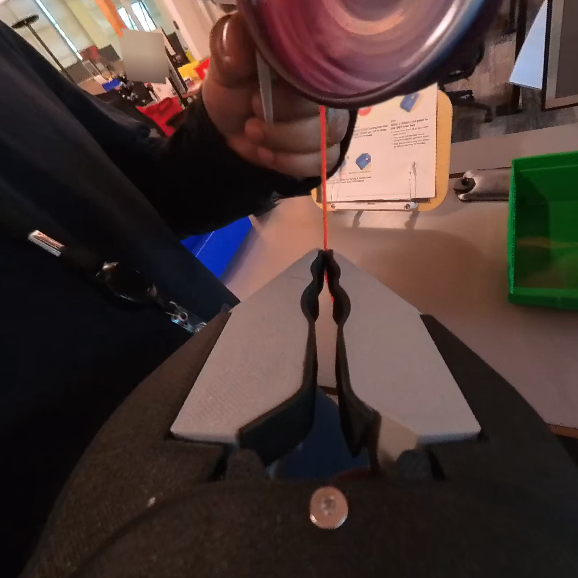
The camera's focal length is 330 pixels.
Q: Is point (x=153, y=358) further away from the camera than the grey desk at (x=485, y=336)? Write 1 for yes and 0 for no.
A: 0
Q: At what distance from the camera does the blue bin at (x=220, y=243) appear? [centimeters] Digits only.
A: 87.6
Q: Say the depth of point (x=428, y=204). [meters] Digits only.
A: 0.668
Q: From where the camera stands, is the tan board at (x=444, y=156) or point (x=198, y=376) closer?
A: point (x=198, y=376)
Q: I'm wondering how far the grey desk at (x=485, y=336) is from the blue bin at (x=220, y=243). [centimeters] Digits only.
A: 65.3
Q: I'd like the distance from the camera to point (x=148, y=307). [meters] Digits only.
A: 0.241
